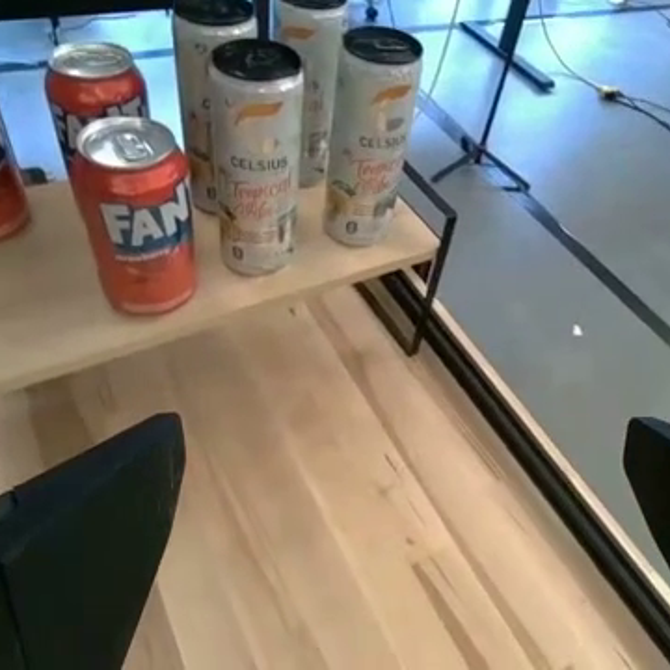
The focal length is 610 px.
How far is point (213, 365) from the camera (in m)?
0.580
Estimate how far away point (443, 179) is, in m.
2.390
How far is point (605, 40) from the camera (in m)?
3.619
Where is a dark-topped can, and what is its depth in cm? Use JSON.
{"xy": [254, 64], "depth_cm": 35.4}
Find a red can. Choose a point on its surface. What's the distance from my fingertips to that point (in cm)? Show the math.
Where the fingertips would meet: at (421, 439), depth ≈ 10.9 cm
Red can: at (131, 160), depth ≈ 33.3 cm
Forward = object depth - fingertip depth = 33.3 - 10.9 = 22.4 cm
Right of the fingertips ≈ -13.9 cm
Down from the fingertips ≈ -11.6 cm
Total distance = √(forward² + right² + down²) = √(22.4² + (-13.9)² + (-11.6)²) = 28.8 cm
